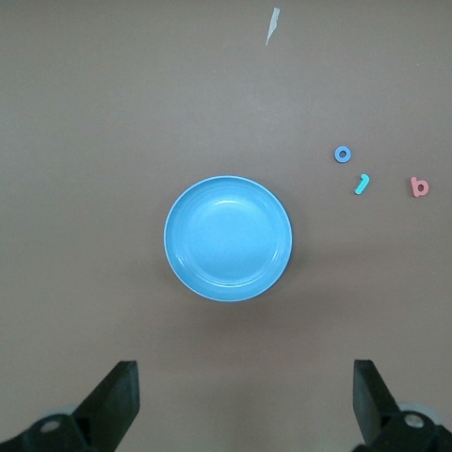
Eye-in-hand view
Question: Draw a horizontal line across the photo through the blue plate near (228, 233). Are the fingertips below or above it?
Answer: In the photo, the fingertips are below the blue plate near (228, 233).

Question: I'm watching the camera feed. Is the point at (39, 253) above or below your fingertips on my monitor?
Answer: The point at (39, 253) appears above the fingertips in the picture.

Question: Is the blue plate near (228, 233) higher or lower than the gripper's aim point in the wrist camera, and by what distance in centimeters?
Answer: In the eye-in-hand camera, the up/down gap between the gripper's aim and the blue plate is 2.1 centimetres up.

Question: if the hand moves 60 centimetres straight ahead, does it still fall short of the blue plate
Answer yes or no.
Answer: no

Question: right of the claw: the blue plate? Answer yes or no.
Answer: no

